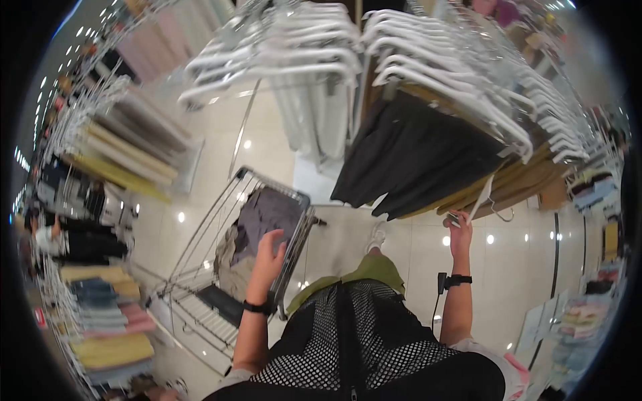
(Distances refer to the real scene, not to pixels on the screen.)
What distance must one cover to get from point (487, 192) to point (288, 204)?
839mm

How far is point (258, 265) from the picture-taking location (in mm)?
469

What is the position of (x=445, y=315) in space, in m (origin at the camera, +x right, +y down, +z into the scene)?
(0.344, 0.336, 0.439)

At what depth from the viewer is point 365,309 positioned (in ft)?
1.176

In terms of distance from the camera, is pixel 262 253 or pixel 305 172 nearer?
pixel 262 253

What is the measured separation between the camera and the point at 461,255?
1.700 ft

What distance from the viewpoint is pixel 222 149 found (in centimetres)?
173.8

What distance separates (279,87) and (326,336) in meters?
0.919

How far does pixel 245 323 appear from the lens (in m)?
0.397

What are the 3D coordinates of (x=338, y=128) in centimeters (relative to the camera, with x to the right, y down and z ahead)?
(8.2, -38.6, 112.6)

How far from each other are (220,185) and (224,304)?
3.798 ft

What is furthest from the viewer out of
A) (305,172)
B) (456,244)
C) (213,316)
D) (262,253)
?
(305,172)

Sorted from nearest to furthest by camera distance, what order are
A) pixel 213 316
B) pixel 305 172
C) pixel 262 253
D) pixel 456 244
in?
pixel 262 253, pixel 456 244, pixel 213 316, pixel 305 172

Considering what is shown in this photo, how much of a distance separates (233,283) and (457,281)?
939 mm

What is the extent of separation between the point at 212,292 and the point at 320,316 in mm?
736

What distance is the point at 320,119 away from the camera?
1.057 metres

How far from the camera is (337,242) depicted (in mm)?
1489

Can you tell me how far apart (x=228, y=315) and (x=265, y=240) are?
21.98 inches

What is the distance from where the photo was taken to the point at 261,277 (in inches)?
17.83

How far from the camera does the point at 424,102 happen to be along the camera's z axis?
34.0 cm

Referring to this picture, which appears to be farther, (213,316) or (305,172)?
(305,172)

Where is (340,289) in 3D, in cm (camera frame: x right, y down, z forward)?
(3.8, 21.3, 44.0)
